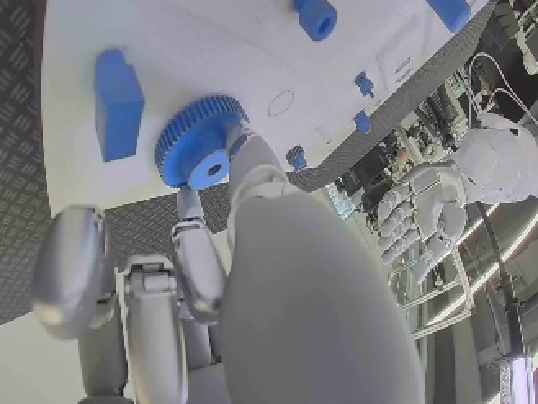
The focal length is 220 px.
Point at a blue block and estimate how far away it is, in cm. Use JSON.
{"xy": [116, 102], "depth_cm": 5.1}
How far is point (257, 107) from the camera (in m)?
0.142
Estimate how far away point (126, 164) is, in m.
0.113
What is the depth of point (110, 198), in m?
0.129
